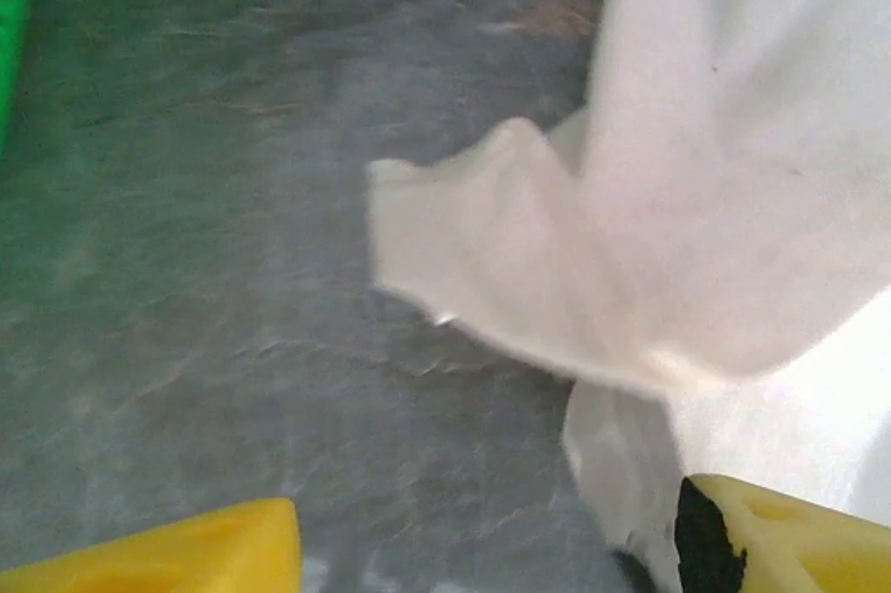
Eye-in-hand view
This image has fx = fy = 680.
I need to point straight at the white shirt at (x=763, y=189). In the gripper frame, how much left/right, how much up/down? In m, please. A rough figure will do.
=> right 0.06 meters; up 0.02 meters
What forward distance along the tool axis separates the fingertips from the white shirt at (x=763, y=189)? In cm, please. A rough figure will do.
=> 7 centimeters
